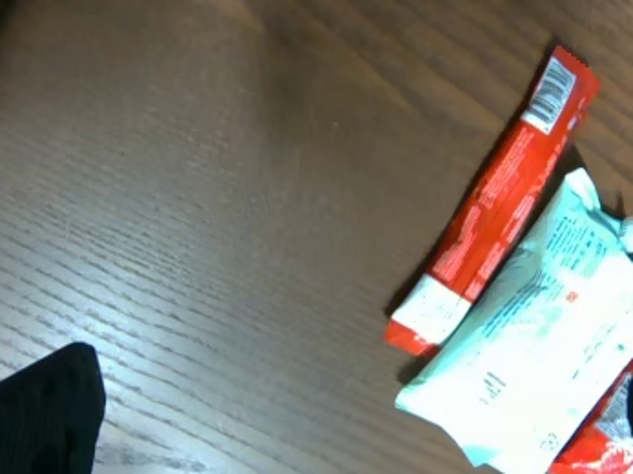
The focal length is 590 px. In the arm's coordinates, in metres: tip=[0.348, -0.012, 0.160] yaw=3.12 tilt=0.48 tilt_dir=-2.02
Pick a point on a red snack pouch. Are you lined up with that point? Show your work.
Red snack pouch: pixel (497, 206)
Spot straight below the gripper: (276, 237)
Gap right in the picture ~ 0.098 m
Gap up in the picture ~ 0.014 m
Picture right, in the arm's axes = (cos(yaw), sin(yaw)) = (cos(3.12), sin(3.12)) = (-1.000, 0.022)
Picture up, in the arm's axes = (-sin(yaw), cos(yaw)) = (-0.022, -1.000)
Move = gap right * picture right + gap up * picture up = 0.098 * (-1.000, 0.022) + 0.014 * (-0.022, -1.000) = (-0.098, -0.012) m
Target = tip + move = (0.348, -0.012) + (-0.098, -0.012) = (0.250, -0.024) m
Distance to move = sqrt((-0.098)**2 + (-0.012)**2) = 0.099 m
Lined up (within 0.02 m)? 0.099 >= 0.02, so no
